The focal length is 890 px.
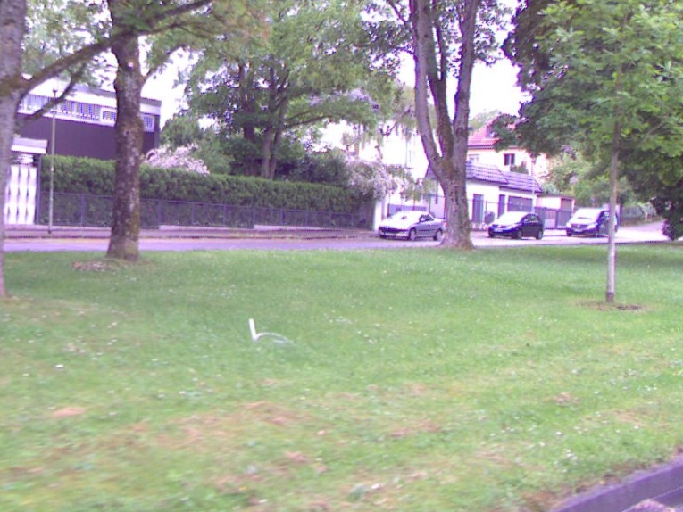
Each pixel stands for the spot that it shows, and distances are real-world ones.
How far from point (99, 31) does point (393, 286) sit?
614cm

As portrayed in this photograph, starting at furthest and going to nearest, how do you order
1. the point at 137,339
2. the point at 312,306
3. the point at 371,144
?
1. the point at 371,144
2. the point at 312,306
3. the point at 137,339

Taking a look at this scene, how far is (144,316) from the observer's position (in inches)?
353

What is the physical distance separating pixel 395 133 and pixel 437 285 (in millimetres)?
48784

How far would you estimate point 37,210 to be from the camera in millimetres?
30143

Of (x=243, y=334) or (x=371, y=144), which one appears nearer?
(x=243, y=334)

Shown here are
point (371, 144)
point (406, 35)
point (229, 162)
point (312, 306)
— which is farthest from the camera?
point (371, 144)

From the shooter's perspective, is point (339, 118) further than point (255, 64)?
Yes

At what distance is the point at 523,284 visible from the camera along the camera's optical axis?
51.8 ft

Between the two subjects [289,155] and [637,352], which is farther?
[289,155]

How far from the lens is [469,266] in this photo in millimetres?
19039

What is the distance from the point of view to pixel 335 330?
9.35 meters

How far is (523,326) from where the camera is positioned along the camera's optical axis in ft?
34.8

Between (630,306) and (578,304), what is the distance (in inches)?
28.8

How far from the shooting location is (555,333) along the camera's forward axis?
1035 centimetres

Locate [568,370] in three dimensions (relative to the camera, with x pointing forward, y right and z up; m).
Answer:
(8.35, 1.89, -0.94)

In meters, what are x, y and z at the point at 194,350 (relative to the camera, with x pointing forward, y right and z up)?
(7.26, -1.20, -0.75)

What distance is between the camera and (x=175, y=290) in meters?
12.1

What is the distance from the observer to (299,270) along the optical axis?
16.2m

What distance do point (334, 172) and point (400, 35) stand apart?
1769cm

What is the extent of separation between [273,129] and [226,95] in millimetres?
4298

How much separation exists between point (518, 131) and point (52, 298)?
56.4 feet

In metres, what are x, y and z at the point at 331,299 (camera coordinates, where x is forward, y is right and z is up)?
(11.74, -0.15, -0.54)
